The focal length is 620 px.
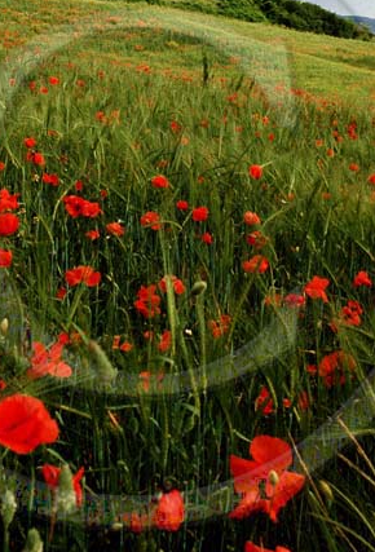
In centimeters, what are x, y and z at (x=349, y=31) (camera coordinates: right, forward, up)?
(100, 379, 150)

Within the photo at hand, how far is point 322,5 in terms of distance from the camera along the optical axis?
314cm

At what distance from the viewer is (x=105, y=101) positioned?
3.74 metres

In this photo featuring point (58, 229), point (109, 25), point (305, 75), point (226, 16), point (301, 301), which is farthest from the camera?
point (305, 75)

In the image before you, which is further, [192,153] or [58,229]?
[192,153]

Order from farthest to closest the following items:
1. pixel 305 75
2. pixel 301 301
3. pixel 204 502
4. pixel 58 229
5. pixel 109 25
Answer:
pixel 305 75 > pixel 109 25 > pixel 58 229 > pixel 301 301 > pixel 204 502

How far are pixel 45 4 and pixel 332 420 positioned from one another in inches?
295

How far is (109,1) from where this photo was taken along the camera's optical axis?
624 cm

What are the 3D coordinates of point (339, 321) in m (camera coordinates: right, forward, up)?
(0.31, 1.34, -0.09)

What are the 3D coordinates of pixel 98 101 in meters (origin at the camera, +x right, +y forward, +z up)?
(-0.56, 3.81, 1.10)

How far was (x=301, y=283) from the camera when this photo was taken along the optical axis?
211 centimetres

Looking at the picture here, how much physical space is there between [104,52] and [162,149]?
4375 mm

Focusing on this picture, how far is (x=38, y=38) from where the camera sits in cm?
639

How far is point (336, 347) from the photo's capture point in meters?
1.72

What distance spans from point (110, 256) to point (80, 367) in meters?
0.76

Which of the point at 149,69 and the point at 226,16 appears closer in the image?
the point at 226,16

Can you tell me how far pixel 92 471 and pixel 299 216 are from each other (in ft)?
4.91

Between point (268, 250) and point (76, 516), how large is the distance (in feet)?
3.88

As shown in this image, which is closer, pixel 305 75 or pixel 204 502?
pixel 204 502

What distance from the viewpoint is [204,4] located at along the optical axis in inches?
155

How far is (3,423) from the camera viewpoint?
0.91 meters

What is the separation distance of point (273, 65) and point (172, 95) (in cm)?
155

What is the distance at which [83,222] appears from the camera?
7.75 ft
